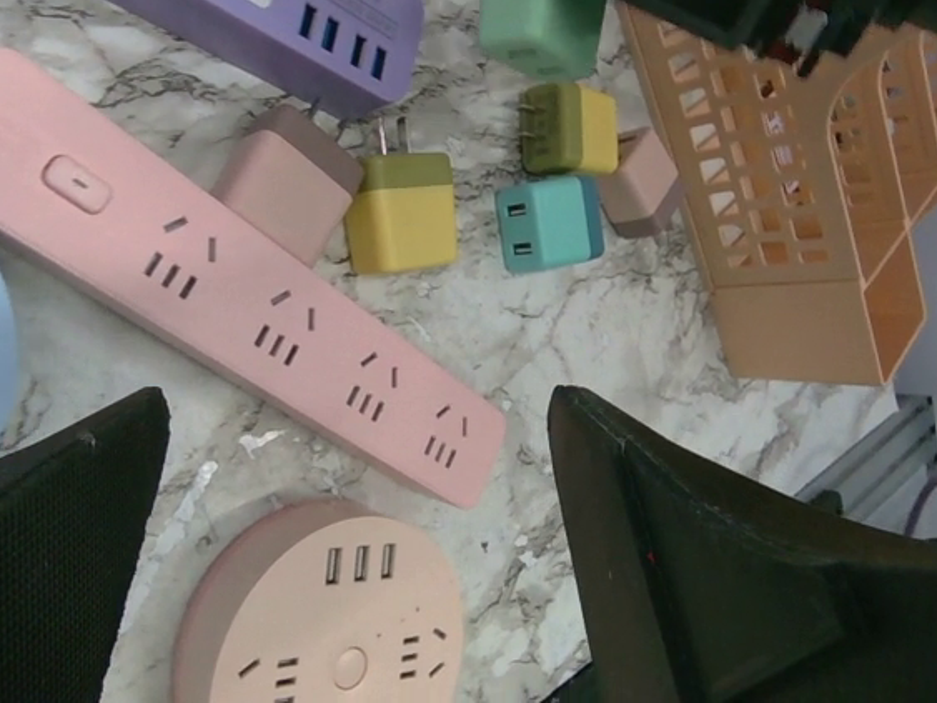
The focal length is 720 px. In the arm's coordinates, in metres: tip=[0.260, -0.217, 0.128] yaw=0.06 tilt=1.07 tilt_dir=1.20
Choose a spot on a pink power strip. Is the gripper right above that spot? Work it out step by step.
Pink power strip: pixel (15, 149)
Spot straight below the gripper: (186, 384)
Offset right in the picture ≈ -0.048 m
Offset up in the picture ≈ 0.064 m
Picture right, in the arm's axes = (cos(yaw), sin(yaw)) = (cos(0.06), sin(0.06)) = (0.998, 0.060)
Picture up, in the arm's axes = (-sin(yaw), cos(yaw)) = (-0.060, 0.998)
Move = offset right × picture right + offset up × picture up = -0.048 × (0.998, 0.060) + 0.064 × (-0.060, 0.998) = (-0.052, 0.061) m
Target = tip + move = (0.260, -0.217) + (-0.052, 0.061) = (0.208, -0.156) m
Length of the move = √((-0.052)² + 0.061²) = 0.080 m
Lined up (within 0.02 m)? 0.080 ≥ 0.02, so no
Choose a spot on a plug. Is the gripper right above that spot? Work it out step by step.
Plug: pixel (290, 179)
Spot straight below the gripper: (186, 384)
Offset right in the picture ≈ 0.036 m
Offset up in the picture ≈ 0.068 m
Picture right, in the arm's axes = (cos(yaw), sin(yaw)) = (cos(0.06), sin(0.06)) = (0.998, 0.060)
Picture up, in the arm's axes = (-sin(yaw), cos(yaw)) = (-0.060, 0.998)
Move = offset right × picture right + offset up × picture up = 0.036 × (0.998, 0.060) + 0.068 × (-0.060, 0.998) = (0.032, 0.070) m
Target = tip + move = (0.260, -0.217) + (0.032, 0.070) = (0.292, -0.147) m
Length of the move = √(0.032² + 0.070²) = 0.077 m
Lined up (within 0.02 m)? 0.077 ≥ 0.02, so no
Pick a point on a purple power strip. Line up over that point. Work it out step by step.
Purple power strip: pixel (330, 37)
Spot straight below the gripper: (186, 384)
Offset right in the picture ≈ 0.049 m
Offset up in the picture ≈ 0.119 m
Picture right, in the arm's axes = (cos(yaw), sin(yaw)) = (cos(0.06), sin(0.06)) = (0.998, 0.060)
Picture up, in the arm's axes = (-sin(yaw), cos(yaw)) = (-0.060, 0.998)
Move = offset right × picture right + offset up × picture up = 0.049 × (0.998, 0.060) + 0.119 × (-0.060, 0.998) = (0.042, 0.122) m
Target = tip + move = (0.260, -0.217) + (0.042, 0.122) = (0.302, -0.095) m
Length of the move = √(0.042² + 0.122²) = 0.129 m
Lined up before moving (within 0.02 m)? 0.129 ≥ 0.02, so no
